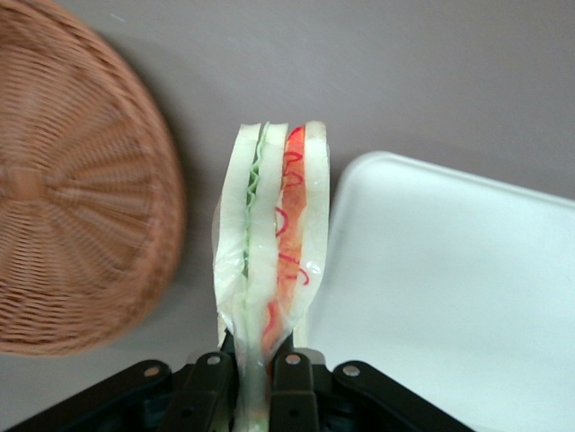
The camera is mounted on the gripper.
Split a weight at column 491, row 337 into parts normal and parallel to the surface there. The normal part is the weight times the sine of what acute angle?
89°
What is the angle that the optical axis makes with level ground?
75°
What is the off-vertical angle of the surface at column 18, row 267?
88°
